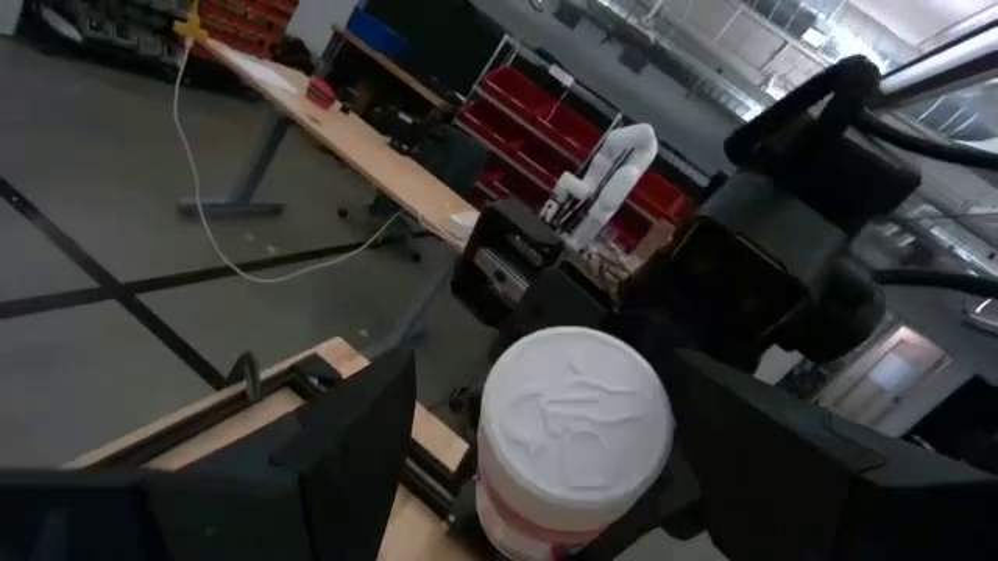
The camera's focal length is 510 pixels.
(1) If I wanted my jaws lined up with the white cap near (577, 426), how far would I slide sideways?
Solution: 0.6 centimeters to the right.
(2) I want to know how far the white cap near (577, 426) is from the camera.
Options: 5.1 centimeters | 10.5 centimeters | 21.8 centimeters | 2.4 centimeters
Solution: 10.5 centimeters
